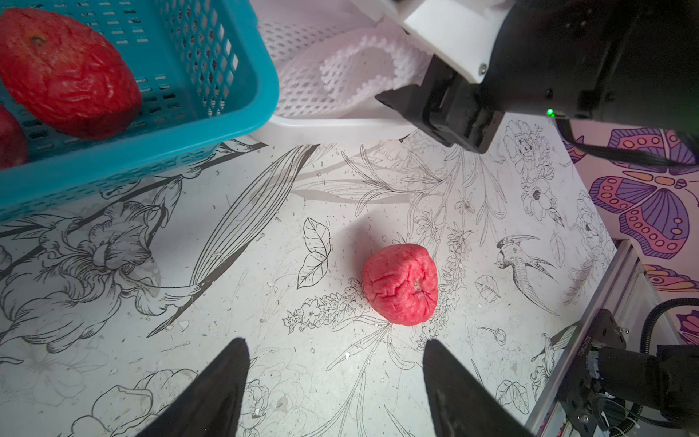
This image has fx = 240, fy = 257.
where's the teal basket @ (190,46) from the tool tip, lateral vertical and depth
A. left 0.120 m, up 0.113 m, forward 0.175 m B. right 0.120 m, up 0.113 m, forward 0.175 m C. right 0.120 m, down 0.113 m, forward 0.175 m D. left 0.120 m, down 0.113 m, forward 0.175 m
A
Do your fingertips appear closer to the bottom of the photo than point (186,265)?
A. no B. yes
B
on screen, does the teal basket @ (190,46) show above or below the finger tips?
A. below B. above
B
